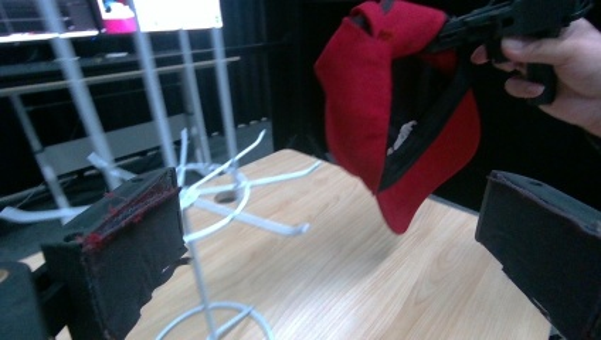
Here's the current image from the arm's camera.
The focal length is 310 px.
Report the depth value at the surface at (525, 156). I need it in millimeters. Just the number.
1015
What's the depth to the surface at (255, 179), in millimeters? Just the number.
678
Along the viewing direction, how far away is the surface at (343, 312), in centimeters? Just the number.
37.1
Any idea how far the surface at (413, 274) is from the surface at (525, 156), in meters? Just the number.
0.859
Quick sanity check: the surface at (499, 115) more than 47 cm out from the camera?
Yes.
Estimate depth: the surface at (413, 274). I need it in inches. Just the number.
16.6
